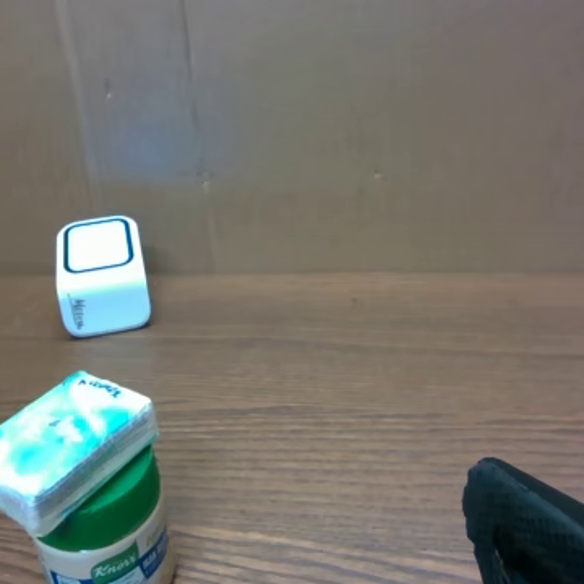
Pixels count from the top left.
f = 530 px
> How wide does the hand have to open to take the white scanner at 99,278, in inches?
3.5 in.
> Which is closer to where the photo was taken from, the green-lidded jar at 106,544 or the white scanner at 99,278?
The green-lidded jar.
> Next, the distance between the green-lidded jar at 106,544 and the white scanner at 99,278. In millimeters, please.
324 mm.
